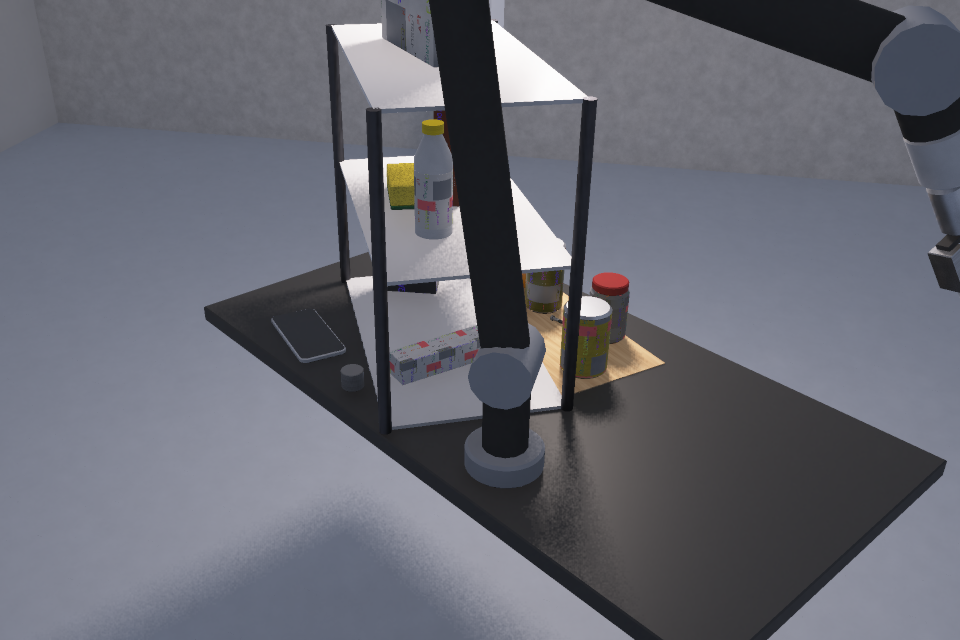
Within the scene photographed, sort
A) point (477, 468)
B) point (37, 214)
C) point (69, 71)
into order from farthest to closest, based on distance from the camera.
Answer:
point (69, 71), point (37, 214), point (477, 468)

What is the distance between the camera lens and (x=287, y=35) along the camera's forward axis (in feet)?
15.034

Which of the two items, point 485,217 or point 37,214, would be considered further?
point 37,214

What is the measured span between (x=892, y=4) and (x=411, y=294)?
3320mm

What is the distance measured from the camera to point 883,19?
2.758 feet

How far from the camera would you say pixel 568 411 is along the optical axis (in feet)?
4.498

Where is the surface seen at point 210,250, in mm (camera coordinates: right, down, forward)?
(-1044, -269, 3635)

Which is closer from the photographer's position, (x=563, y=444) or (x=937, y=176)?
(x=937, y=176)

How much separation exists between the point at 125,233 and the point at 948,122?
3.446m

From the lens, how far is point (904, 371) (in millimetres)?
2938

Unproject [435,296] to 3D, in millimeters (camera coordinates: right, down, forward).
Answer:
(-79, -42, 1672)

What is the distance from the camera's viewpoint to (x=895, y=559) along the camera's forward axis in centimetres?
219.8

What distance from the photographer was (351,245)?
370.0cm

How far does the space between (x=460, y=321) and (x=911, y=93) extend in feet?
2.915

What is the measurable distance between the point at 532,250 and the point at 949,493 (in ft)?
5.504

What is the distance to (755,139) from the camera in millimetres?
4430

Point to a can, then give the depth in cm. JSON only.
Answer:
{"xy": [590, 337], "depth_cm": 140.9}

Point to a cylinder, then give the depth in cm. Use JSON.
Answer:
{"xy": [352, 377], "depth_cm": 139.6}

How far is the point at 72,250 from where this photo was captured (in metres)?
3.613
